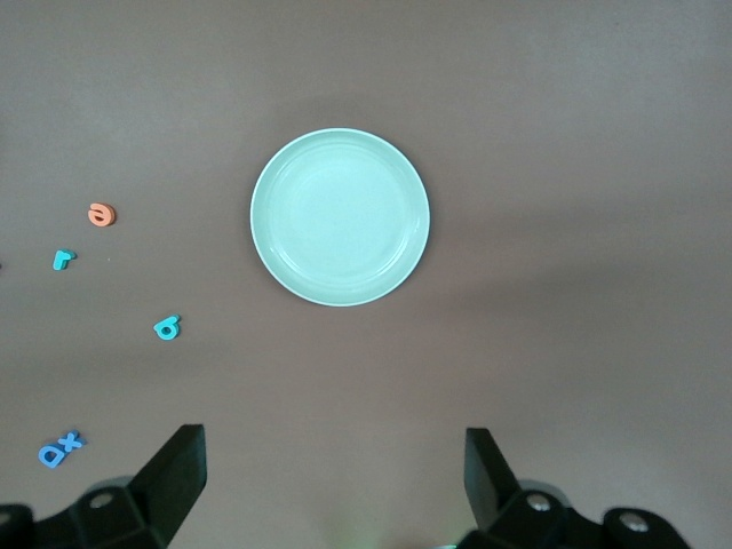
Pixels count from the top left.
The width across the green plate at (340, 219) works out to 20 cm.
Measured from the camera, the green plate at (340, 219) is 51 cm away.
